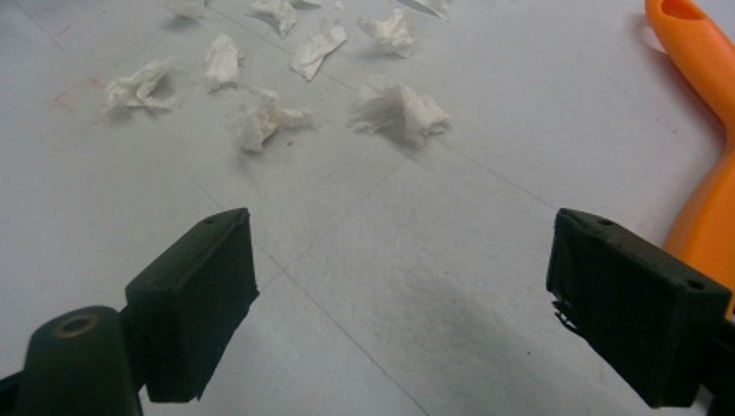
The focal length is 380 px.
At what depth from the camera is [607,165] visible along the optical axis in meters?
0.161

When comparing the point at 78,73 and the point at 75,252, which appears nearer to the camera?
the point at 75,252

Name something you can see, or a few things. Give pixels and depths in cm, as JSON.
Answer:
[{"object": "brush handle", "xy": [706, 52], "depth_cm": 17.4}]

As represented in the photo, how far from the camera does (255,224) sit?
0.530 ft

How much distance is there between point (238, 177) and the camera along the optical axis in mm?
177

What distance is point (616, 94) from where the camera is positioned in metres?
0.182

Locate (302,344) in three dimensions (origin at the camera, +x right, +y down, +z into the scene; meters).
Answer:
(-0.022, 0.048, 0.132)

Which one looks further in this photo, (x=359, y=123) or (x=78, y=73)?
(x=78, y=73)

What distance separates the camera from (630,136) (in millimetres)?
168

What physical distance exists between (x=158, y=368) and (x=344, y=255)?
8.9 centimetres

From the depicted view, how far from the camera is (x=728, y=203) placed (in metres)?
0.139

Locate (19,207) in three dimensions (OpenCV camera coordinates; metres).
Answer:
(-0.167, -0.001, 0.181)

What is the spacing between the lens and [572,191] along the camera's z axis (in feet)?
0.509

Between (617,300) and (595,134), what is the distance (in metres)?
0.124

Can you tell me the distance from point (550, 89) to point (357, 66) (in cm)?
10.2

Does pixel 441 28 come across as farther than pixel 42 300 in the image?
Yes

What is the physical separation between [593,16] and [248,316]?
0.243 m

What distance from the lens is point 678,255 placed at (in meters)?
0.132
